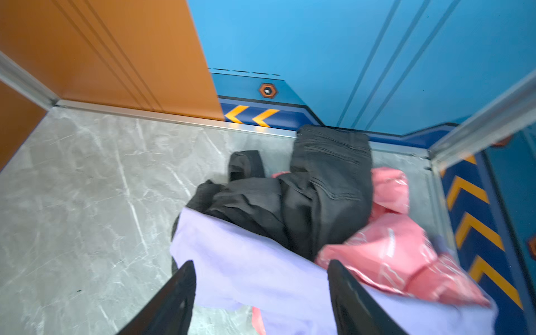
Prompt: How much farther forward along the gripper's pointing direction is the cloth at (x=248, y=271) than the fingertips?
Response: Roughly 106 mm.

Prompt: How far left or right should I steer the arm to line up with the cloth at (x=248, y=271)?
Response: 16 mm left.

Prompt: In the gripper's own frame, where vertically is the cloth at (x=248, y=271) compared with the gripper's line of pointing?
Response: 153 mm down.

